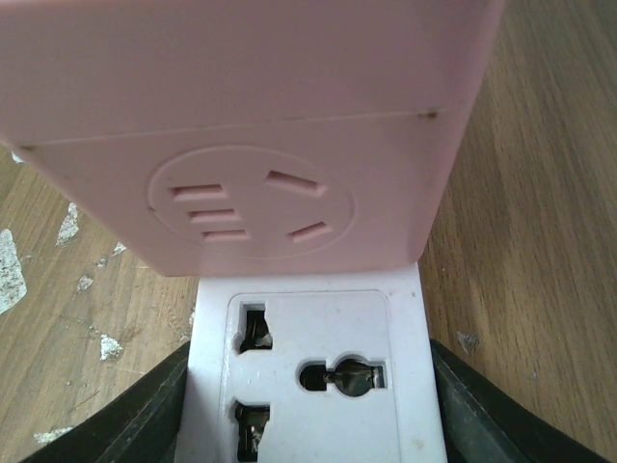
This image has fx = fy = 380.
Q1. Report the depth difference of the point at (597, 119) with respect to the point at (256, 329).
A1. 5.2 centimetres

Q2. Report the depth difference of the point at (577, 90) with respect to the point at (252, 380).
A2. 6.9 centimetres

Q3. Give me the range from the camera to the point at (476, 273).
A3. 11.2 centimetres

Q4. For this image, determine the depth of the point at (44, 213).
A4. 13.7 centimetres

